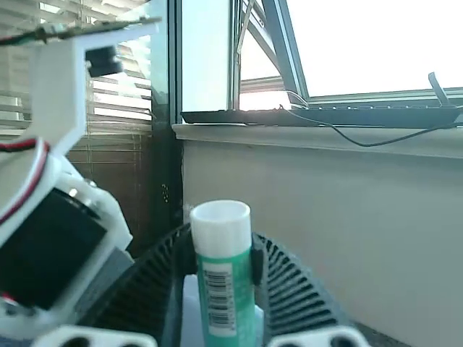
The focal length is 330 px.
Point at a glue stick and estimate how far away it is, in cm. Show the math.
Pixel: (221, 288)
Endpoints: (197, 275), (251, 272)
Size in the image = √((251 − 197)² + (275 − 272)²) = 54 px
Real size ≈ 1.9 cm
Distance = focal length × real size ÷ size in the image = 330 × 1.9 ÷ 54 = 11.6 cm
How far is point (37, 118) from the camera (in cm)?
11.5
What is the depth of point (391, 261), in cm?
40.8
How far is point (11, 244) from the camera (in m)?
0.094
